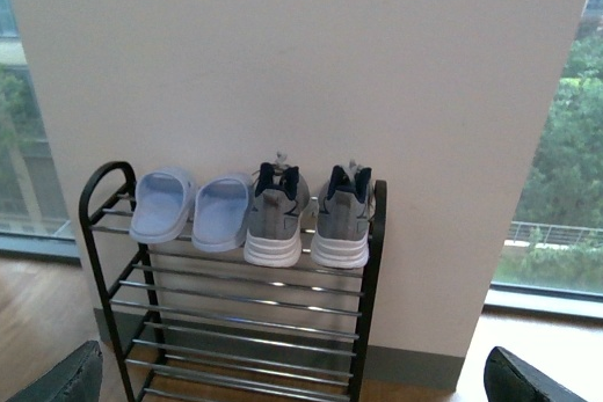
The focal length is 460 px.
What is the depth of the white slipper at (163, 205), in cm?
76.3
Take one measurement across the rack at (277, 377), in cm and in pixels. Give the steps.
True size ~ 49.2 cm
Edges: (100, 299), (371, 320)
Size in the image = sqrt((371 - 100)**2 + (320 - 299)**2) = 272 px
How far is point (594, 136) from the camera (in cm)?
100.4
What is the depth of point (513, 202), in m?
0.764
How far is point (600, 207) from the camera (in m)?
1.102
